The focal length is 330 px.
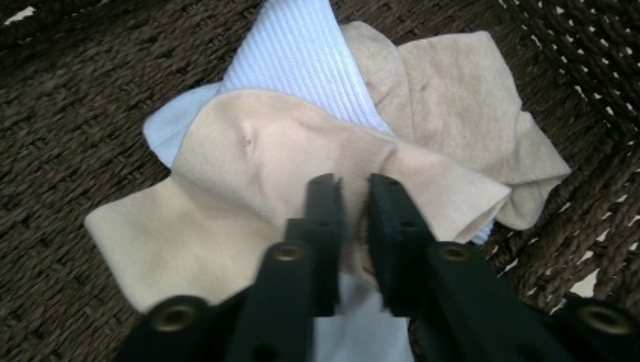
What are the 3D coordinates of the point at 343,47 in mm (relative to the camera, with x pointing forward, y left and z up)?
(149, -11, 61)

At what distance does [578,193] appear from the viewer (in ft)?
0.64

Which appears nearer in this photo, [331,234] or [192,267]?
[331,234]

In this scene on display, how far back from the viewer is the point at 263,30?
5.90 inches

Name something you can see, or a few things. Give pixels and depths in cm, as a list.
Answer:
- pale blue ribbed cloth [295,52]: 14.8 cm
- beige cloth [249,187]: 11.6 cm

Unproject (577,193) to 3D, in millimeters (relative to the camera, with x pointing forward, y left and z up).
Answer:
(199, -157, -8)

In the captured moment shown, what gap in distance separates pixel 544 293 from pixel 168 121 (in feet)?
0.62

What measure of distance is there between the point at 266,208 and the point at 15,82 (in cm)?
14.3

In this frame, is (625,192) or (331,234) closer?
(331,234)

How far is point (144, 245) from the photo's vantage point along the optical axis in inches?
4.97

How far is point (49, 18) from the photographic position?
0.521ft

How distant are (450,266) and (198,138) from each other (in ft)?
0.31

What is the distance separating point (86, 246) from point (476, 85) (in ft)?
0.68

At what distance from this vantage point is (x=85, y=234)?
150 millimetres

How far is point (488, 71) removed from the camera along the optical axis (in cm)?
17.3

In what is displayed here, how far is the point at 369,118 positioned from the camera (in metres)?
0.15

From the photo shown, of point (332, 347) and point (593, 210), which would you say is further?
point (593, 210)

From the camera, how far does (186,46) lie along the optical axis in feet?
0.57
